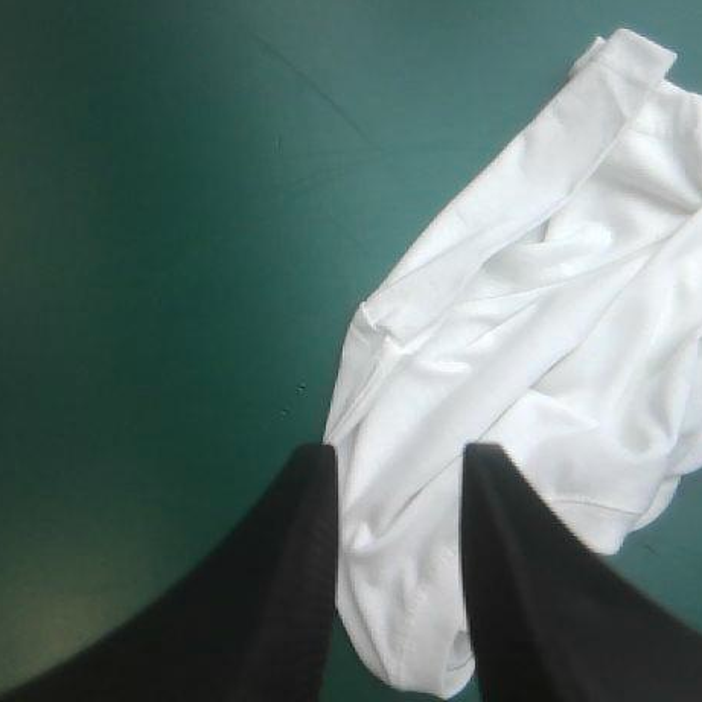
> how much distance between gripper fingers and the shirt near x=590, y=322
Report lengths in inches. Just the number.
10.0
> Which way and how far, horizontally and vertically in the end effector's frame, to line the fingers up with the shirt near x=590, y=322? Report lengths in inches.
3.6 to the right, then 2.6 down
